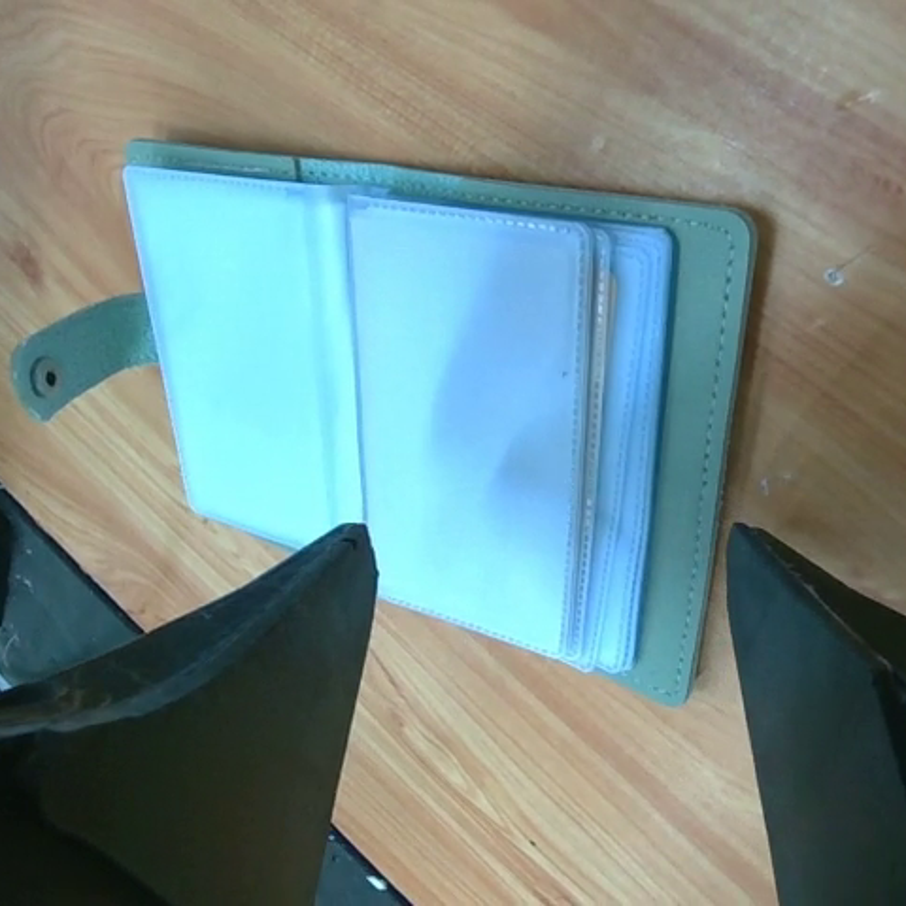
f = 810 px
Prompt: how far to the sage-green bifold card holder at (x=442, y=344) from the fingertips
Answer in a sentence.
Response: The Euclidean distance from the gripper fingertips to the sage-green bifold card holder at (x=442, y=344) is 44 millimeters.

